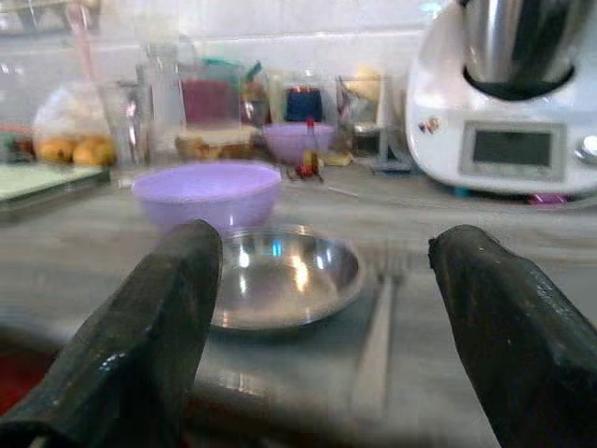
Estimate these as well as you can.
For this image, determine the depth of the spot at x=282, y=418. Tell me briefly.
The spot at x=282, y=418 is at a depth of 0.191 m.
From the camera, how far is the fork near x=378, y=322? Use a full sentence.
Measured from the camera, the fork near x=378, y=322 is 0.240 m away.
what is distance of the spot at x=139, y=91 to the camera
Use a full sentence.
The z-distance from the camera to the spot at x=139, y=91 is 0.618 m.
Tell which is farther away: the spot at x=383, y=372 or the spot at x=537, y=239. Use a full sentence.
Between the spot at x=383, y=372 and the spot at x=537, y=239, the object deeper in the scene is the spot at x=537, y=239.
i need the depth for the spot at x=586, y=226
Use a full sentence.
In this image, the depth of the spot at x=586, y=226 is roughly 0.399 m.
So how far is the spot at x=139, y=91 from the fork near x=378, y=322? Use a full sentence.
The estimated distance from the fork near x=378, y=322 to the spot at x=139, y=91 is 0.560 m.
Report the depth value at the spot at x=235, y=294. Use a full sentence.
Measured from the camera, the spot at x=235, y=294 is 0.271 m away.
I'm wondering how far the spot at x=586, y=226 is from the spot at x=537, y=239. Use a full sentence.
Taking depth into account, the spot at x=537, y=239 and the spot at x=586, y=226 are 0.077 m apart.
